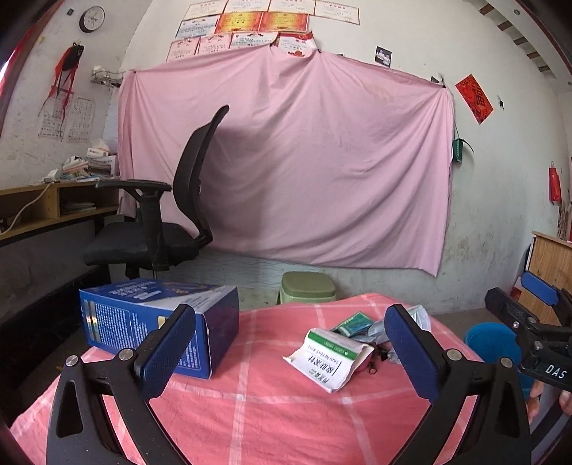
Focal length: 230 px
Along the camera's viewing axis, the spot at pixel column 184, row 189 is 64 cm out.
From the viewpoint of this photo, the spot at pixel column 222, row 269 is 109 cm away.
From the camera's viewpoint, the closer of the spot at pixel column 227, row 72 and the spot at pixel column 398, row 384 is the spot at pixel column 398, row 384.
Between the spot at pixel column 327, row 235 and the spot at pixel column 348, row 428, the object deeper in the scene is the spot at pixel column 327, row 235.
